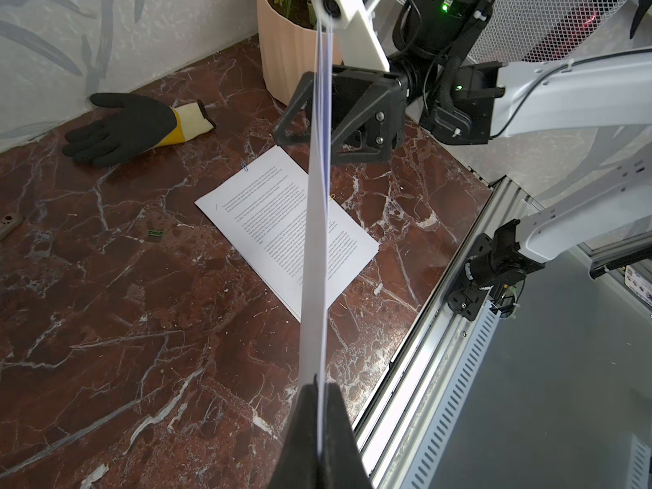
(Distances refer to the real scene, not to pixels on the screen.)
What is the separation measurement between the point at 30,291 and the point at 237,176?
0.35 meters

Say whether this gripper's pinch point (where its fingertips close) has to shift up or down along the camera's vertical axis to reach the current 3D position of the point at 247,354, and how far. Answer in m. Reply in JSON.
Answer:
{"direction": "down", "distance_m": 0.114}

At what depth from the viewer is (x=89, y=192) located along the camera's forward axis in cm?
45.7

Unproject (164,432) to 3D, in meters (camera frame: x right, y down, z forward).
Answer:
(-0.222, 0.241, 0.373)

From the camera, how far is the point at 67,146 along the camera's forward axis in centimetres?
45.1

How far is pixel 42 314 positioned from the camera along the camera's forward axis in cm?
38.2

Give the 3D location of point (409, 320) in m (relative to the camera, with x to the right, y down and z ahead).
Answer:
(0.159, 0.135, 0.528)

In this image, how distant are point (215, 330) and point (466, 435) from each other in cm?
45.6

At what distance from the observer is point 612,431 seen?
55.5 cm

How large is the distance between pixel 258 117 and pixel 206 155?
14.7 centimetres

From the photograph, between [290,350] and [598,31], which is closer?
[290,350]

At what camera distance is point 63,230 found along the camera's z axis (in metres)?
0.43

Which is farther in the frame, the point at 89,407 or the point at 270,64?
the point at 270,64

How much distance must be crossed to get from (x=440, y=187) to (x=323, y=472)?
2.290ft

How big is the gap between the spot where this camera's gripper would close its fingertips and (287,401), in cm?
38.0

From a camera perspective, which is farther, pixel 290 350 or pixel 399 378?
pixel 399 378

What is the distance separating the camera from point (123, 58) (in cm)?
52.0

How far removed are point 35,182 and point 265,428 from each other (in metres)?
0.52

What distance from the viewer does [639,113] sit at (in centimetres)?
26.6

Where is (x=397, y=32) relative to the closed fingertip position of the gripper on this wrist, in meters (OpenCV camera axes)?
(0.076, -0.258, 0.192)

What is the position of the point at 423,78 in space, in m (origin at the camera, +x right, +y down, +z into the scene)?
(0.106, -0.170, 0.300)

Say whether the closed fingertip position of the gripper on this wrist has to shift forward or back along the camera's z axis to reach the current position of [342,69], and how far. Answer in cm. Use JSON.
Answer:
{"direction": "forward", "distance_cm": 19.0}

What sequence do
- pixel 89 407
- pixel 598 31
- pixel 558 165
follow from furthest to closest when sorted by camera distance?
pixel 558 165, pixel 598 31, pixel 89 407

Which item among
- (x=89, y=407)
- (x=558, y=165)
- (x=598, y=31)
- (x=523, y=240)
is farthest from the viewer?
(x=558, y=165)

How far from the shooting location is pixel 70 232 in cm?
42.8

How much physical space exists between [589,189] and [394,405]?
16.27 inches

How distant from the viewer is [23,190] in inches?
17.01
